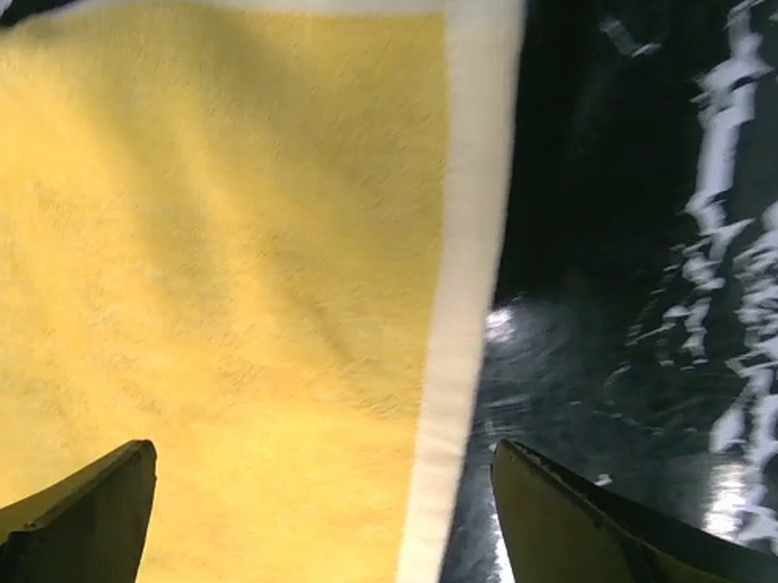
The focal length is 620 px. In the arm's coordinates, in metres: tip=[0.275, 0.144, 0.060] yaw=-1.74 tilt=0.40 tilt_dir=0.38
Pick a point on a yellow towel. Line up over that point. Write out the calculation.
Yellow towel: at (194, 226)
Going straight down, the gripper lands at: (359, 353)
Offset right in the picture ~ -0.049 m
Offset up in the picture ~ 0.038 m
Picture right, in the arm's axes = (cos(yaw), sin(yaw)) = (cos(-1.74), sin(-1.74)) = (-0.168, -0.986)
Picture up, in the arm's axes = (-sin(yaw), cos(yaw)) = (0.986, -0.168)
Move = offset right * picture right + offset up * picture up = -0.049 * (-0.168, -0.986) + 0.038 * (0.986, -0.168) = (0.046, 0.042) m
New position = tip + move = (0.275, 0.144) + (0.046, 0.042) = (0.321, 0.186) m
Length of the move = sqrt(0.046**2 + 0.042**2) = 0.062 m
Lined up before the move (within 0.02 m)? 0.062 >= 0.02, so no
